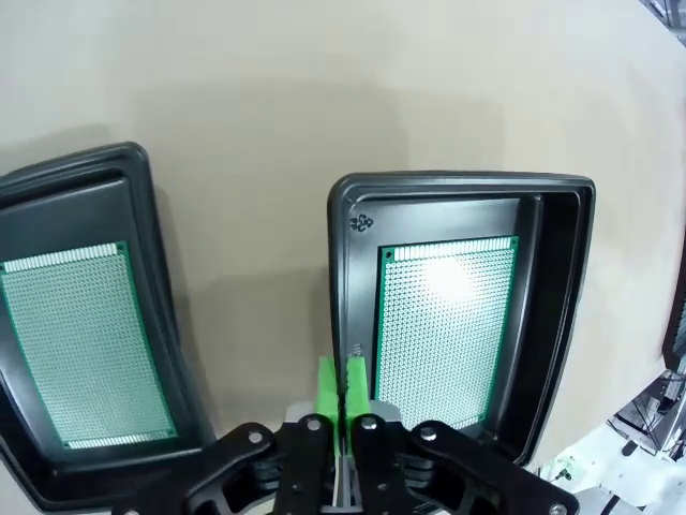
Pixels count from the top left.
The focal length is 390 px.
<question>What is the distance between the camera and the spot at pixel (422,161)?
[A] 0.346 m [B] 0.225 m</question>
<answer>B</answer>
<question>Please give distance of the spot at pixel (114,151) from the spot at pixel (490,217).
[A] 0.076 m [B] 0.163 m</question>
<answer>B</answer>
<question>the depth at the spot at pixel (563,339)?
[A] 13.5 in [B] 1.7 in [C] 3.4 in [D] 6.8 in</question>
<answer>D</answer>
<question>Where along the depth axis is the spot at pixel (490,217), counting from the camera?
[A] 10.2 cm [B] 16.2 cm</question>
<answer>B</answer>
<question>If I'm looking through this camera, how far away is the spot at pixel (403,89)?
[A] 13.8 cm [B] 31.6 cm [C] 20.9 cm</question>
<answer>C</answer>
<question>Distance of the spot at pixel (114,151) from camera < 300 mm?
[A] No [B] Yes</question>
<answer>B</answer>
